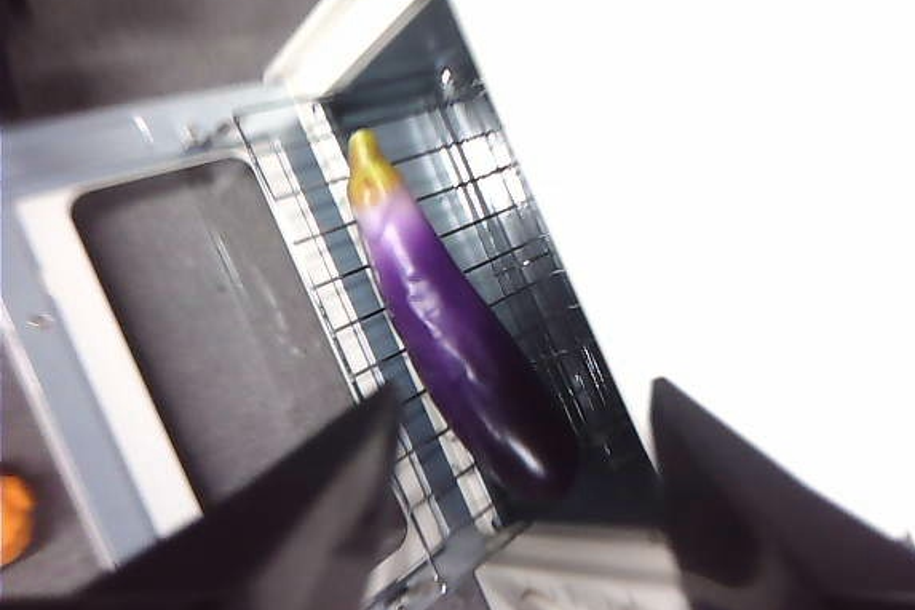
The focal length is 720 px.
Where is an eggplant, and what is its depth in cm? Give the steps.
Position in the image: (455, 326)
Opposite edges: (348, 186), (558, 494)
Span in the image = √((558 − 348)² + (494 − 186)²) = 373 px
True span ≈ 17.8 cm
Distance from the camera = focal length × true span ÷ span in the image = 720 × 17.8 ÷ 373 = 34.4 cm
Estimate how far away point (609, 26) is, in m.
0.320
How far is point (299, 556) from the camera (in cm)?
8.0
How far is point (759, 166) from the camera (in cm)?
37.0
